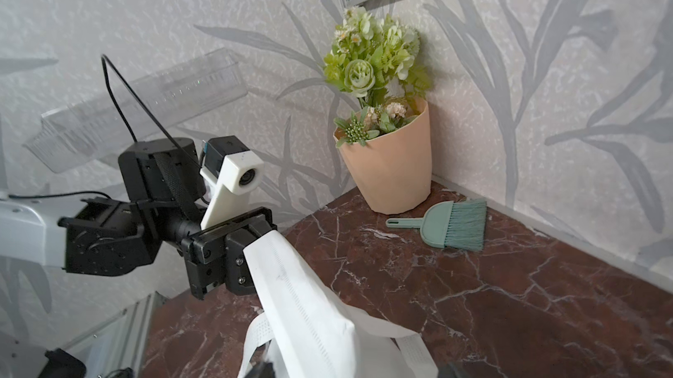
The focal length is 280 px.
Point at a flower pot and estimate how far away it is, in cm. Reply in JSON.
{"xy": [390, 164], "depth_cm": 53.1}
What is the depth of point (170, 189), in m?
0.295
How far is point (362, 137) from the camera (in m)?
0.518
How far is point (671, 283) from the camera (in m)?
0.347
